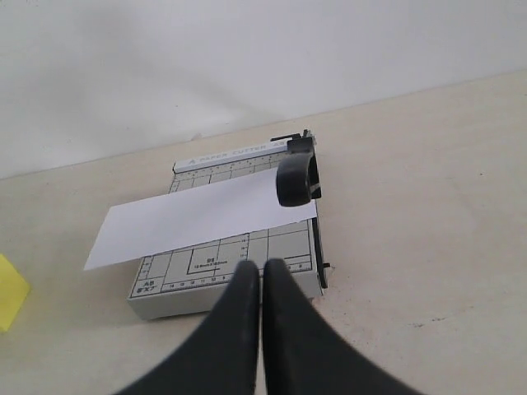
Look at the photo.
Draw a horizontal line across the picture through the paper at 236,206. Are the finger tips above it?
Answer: no
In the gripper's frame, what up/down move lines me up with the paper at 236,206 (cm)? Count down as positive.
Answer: 11.1
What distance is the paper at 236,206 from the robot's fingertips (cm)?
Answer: 32.8
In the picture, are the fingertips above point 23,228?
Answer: no
